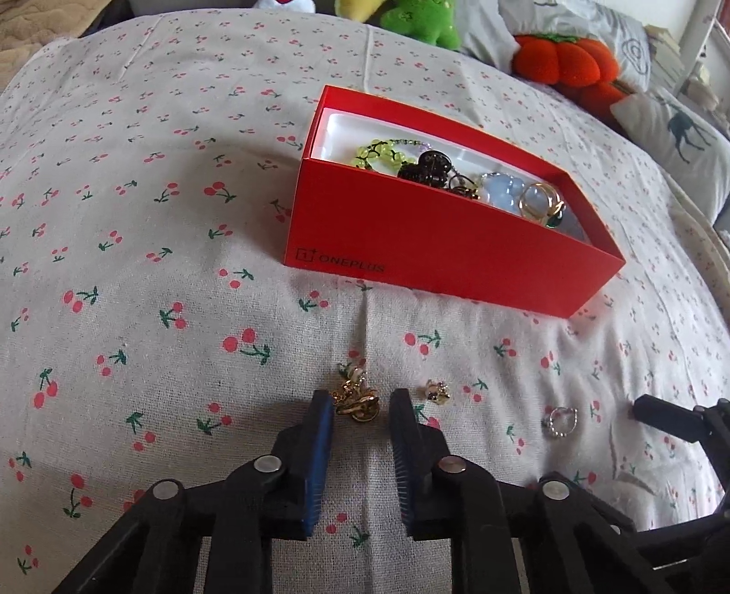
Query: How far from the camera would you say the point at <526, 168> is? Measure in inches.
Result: around 8.0 inches
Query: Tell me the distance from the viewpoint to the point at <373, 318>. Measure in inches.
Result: around 5.8 inches
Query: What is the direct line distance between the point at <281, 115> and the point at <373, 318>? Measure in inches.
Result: around 7.4 inches
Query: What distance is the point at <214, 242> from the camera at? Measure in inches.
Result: around 5.6 inches
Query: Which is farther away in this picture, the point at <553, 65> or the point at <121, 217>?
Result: the point at <553, 65>
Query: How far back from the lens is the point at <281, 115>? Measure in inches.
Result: around 9.0 inches
